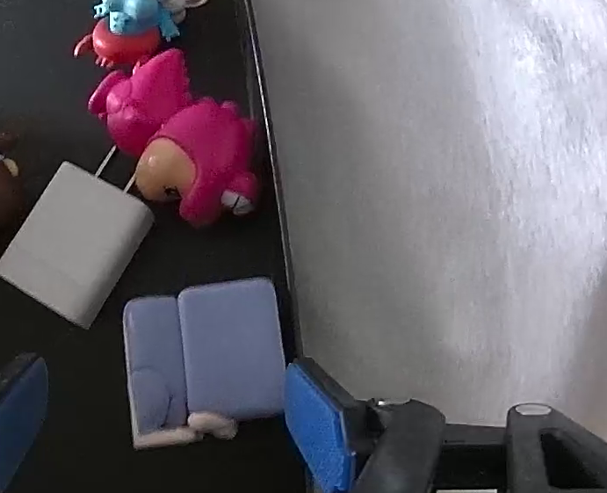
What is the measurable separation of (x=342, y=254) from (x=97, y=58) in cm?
12.2

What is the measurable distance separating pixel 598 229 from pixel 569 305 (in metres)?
0.030

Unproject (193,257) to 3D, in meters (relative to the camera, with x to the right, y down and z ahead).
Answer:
(-0.037, 0.004, 0.221)

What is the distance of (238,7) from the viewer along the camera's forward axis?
9.66 inches

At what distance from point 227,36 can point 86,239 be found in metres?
0.101

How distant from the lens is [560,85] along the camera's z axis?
23.8 cm

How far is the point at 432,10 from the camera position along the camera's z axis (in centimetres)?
25.5

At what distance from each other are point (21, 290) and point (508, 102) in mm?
193

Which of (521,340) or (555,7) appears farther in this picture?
(555,7)

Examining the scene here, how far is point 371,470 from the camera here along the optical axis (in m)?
0.080

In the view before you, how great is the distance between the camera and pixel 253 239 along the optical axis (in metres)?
0.222

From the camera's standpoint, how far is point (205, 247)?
8.76 inches

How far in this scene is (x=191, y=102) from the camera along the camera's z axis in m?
0.220

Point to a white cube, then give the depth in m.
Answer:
(73, 242), 0.208 m

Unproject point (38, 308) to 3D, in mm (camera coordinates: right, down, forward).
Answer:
(-92, 23, 215)

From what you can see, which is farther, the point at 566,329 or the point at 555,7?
the point at 555,7

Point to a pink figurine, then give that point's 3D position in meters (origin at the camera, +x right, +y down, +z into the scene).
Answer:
(191, 151), at (-0.035, -0.030, 0.205)

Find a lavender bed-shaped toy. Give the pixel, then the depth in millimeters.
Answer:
(203, 351), 178 millimeters

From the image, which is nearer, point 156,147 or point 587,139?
point 156,147

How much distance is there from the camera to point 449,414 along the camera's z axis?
204 mm
